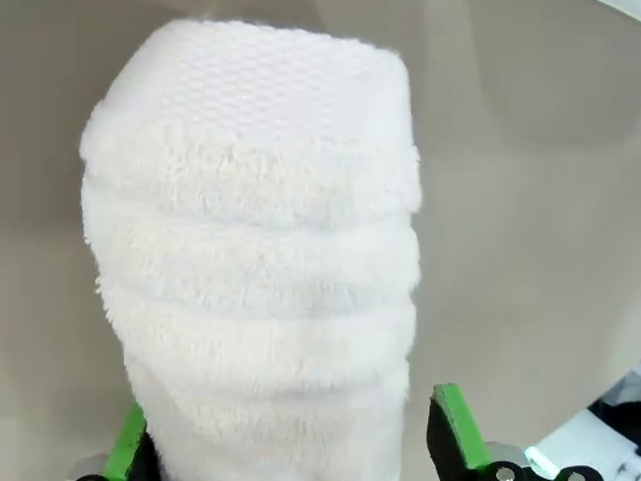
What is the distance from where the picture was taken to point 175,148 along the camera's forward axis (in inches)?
3.16

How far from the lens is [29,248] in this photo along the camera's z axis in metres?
0.117

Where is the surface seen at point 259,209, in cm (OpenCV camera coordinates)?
(-1.1, -0.6, 8.5)

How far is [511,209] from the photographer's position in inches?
8.64

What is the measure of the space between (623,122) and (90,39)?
30.7cm

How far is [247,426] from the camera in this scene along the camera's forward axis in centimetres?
9.7

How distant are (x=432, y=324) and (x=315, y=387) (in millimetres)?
124

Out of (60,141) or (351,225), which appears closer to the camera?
(351,225)

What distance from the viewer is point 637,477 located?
448 millimetres

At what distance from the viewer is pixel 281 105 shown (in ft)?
0.272

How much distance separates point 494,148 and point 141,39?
0.501 ft

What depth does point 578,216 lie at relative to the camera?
0.258 metres

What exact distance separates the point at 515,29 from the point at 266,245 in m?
0.175

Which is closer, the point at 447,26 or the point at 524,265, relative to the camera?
the point at 447,26

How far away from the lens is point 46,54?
0.351ft

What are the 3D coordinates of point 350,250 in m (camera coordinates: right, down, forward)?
(0.006, 0.002, 0.094)

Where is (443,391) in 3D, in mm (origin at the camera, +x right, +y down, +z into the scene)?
(37, 45, 135)

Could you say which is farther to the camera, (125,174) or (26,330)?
(26,330)

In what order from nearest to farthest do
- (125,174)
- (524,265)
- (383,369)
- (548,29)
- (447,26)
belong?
(125,174) < (383,369) < (447,26) < (548,29) < (524,265)

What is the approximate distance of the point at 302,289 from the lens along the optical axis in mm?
92

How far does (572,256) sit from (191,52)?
26.0 centimetres

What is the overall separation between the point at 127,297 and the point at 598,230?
29.0cm

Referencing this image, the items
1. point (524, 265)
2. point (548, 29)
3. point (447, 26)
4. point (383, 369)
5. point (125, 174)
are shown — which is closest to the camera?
point (125, 174)
